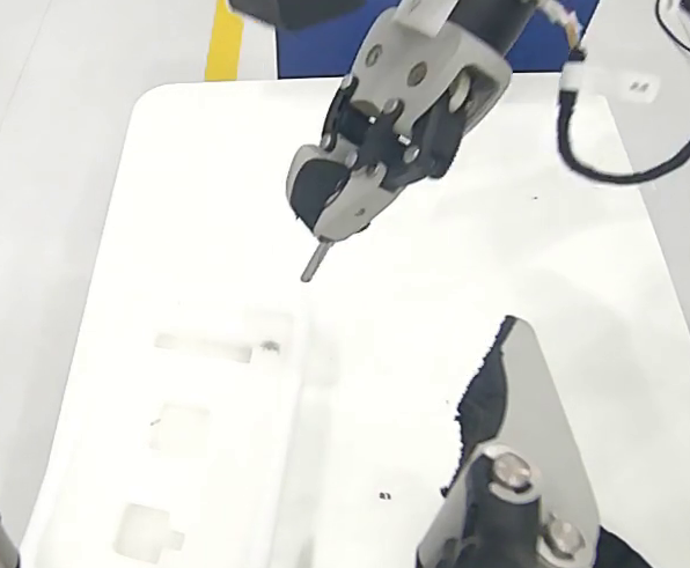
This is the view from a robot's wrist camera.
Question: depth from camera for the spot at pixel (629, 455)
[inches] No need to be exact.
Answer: Looking through the camera, the spot at pixel (629, 455) is about 21 inches away.

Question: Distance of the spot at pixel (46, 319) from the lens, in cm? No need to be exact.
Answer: The spot at pixel (46, 319) lies at roughly 118 centimetres from the camera.

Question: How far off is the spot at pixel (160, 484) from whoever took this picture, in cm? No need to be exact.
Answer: Looking through the camera, the spot at pixel (160, 484) is about 44 centimetres away.

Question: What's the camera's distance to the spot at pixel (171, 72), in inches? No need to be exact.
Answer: The camera is separated from the spot at pixel (171, 72) by 64 inches.

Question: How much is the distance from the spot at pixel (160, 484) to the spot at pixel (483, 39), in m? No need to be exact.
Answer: The estimated distance from the spot at pixel (483, 39) to the spot at pixel (160, 484) is 0.39 metres.

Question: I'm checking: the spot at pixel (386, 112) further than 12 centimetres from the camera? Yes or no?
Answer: yes

